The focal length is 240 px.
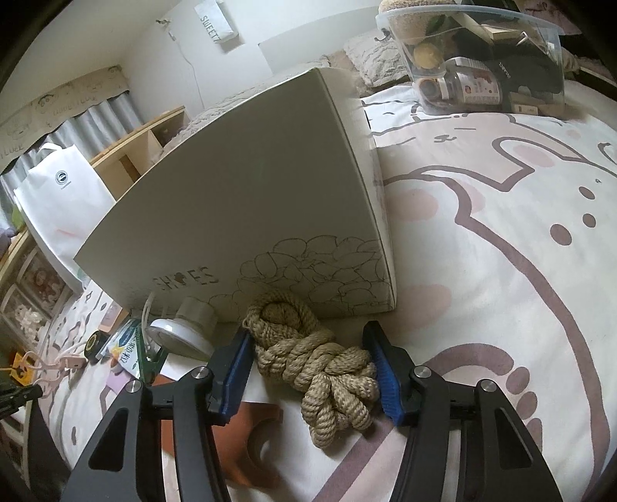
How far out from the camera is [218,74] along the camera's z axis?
0.893 metres

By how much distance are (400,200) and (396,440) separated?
17.4 centimetres

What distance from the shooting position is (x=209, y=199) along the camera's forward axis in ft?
0.282

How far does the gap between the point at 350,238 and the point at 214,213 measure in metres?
0.056

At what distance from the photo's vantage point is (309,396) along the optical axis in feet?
0.271

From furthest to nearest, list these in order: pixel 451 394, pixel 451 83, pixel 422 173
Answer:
1. pixel 451 83
2. pixel 422 173
3. pixel 451 394

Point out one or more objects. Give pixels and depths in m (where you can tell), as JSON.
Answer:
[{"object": "white lamp", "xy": [185, 332], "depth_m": 0.121}, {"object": "coiled tan rope", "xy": [316, 359]}]

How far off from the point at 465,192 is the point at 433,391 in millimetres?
166

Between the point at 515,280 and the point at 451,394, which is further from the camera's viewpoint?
the point at 515,280

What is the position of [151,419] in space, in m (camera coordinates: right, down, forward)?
(-0.056, 0.054, 0.056)

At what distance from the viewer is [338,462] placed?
76 millimetres

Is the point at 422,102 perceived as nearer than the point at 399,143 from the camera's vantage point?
No

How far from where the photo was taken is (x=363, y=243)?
0.092 metres

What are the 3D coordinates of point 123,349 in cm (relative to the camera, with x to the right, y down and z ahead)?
(-16.8, 7.5, 15.5)

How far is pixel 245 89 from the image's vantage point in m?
0.765

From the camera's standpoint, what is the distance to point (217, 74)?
2.925 ft

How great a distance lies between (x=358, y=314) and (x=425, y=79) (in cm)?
44.0

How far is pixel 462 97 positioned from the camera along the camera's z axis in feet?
0.882
